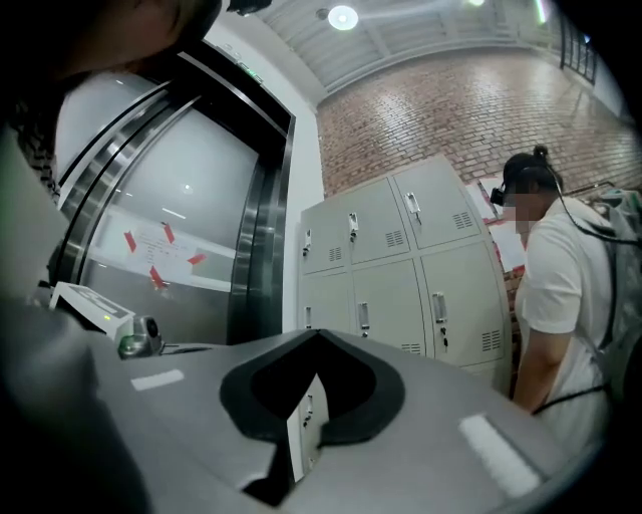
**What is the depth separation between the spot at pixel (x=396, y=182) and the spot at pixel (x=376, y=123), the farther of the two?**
0.810 m

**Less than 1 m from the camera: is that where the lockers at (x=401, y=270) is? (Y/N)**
Y

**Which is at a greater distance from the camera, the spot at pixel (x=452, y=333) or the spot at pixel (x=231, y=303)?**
The spot at pixel (x=231, y=303)

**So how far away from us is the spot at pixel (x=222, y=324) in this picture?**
0.623 m

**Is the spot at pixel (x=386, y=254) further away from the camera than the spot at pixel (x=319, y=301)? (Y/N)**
N

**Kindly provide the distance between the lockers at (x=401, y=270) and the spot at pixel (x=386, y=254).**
0.094 m

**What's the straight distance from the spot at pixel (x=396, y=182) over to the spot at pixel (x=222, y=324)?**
1.117 m

